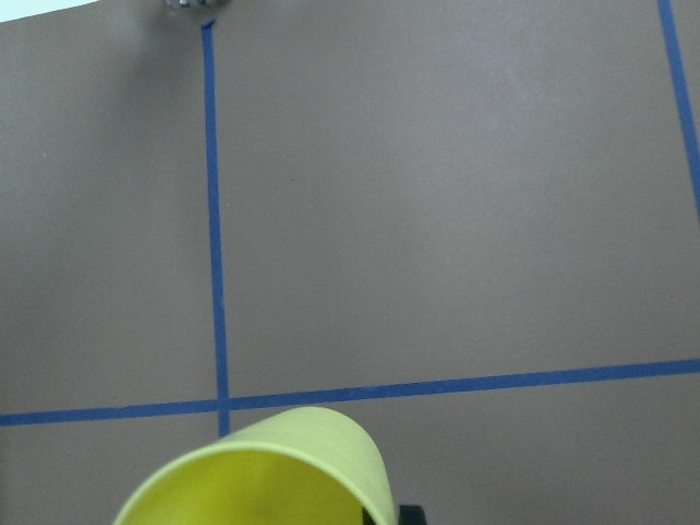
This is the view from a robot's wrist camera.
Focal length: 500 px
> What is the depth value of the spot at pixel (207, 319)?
about 44.0 cm
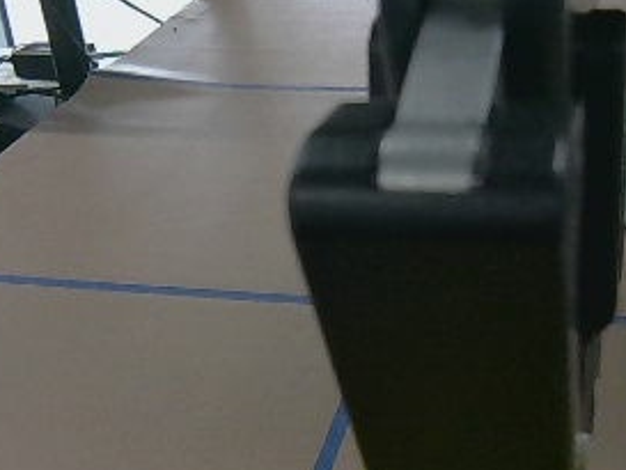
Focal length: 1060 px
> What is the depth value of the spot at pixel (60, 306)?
about 74.5 cm
